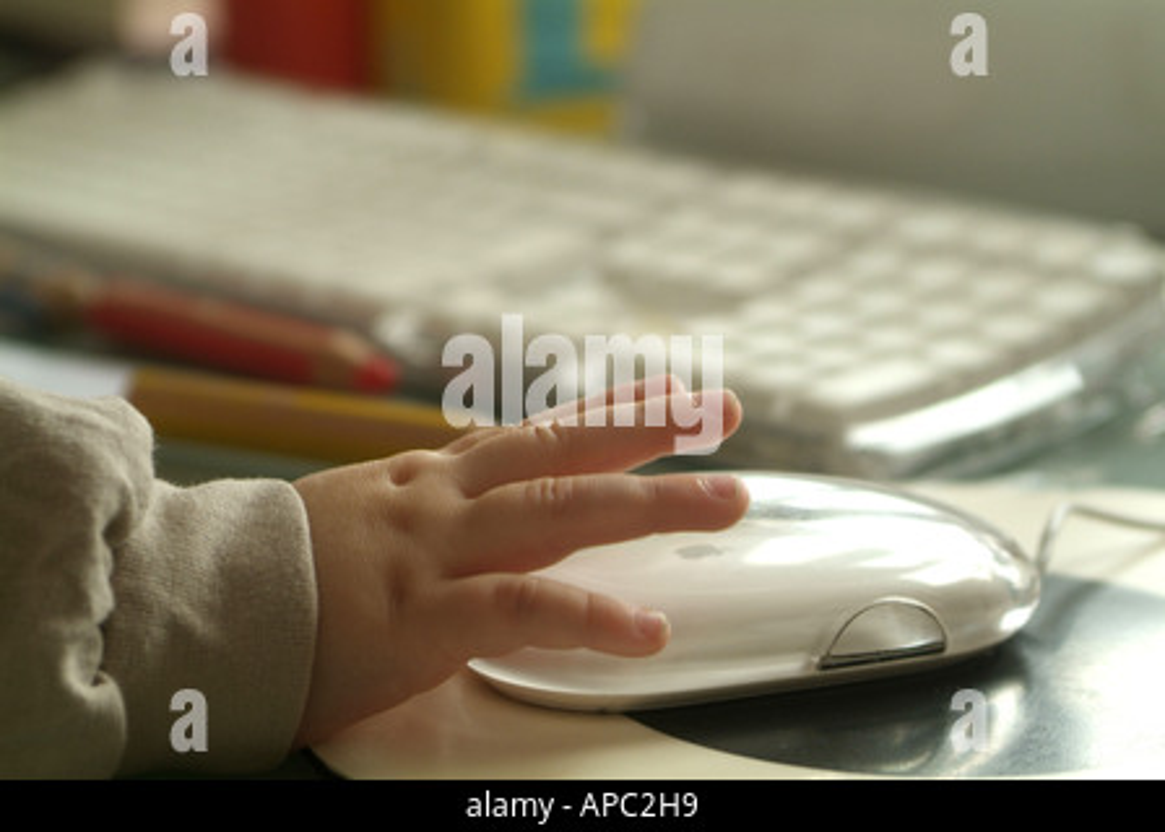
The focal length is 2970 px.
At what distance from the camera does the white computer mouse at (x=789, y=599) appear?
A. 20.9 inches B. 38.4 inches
A
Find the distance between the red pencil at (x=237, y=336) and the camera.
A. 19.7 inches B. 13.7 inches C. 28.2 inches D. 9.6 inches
C
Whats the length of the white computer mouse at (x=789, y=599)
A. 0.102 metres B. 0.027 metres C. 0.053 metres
A
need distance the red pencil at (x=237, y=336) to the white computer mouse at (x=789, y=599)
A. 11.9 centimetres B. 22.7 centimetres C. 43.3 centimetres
B
